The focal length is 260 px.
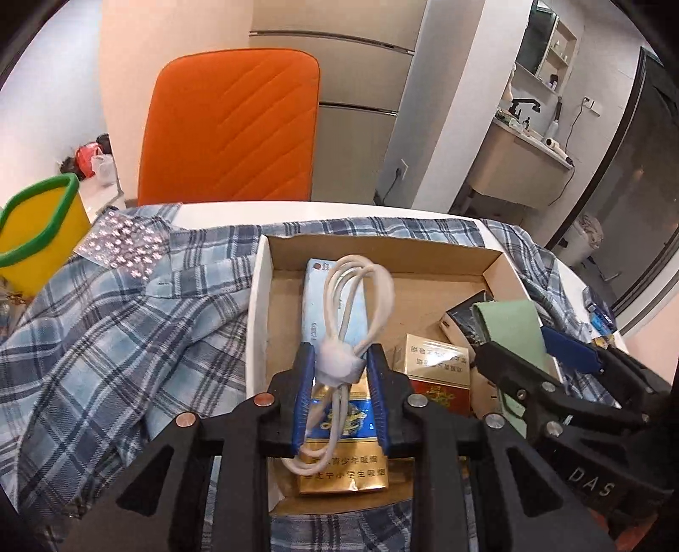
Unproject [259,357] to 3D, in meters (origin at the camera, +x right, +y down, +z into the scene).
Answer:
(-0.047, 0.045, 0.149)

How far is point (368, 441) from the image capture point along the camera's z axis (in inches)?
5.10

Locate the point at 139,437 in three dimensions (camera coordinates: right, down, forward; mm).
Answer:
(-122, 95, 104)

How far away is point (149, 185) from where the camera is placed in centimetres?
41.4

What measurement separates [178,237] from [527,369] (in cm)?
28.7

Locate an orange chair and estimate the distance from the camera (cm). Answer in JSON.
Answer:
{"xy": [229, 128], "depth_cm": 36.9}

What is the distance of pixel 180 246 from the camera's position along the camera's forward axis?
0.702 feet

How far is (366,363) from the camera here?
11.2cm

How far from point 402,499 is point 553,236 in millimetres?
2040

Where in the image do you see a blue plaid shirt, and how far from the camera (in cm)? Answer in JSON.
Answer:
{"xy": [127, 331], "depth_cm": 14.2}

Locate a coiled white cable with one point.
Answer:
(340, 361)

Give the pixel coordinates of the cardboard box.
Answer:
(261, 306)

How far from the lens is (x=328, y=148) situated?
830mm

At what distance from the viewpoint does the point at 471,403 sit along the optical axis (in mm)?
156

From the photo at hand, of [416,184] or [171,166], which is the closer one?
[171,166]

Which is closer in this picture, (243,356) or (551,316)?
(243,356)

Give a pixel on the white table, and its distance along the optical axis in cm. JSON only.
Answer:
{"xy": [297, 210], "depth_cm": 28.6}

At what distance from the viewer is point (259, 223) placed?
0.853ft

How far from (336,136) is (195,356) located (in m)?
0.846

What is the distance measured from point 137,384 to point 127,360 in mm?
20

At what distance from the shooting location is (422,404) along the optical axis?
7.1 centimetres

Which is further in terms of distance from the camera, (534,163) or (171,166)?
(534,163)
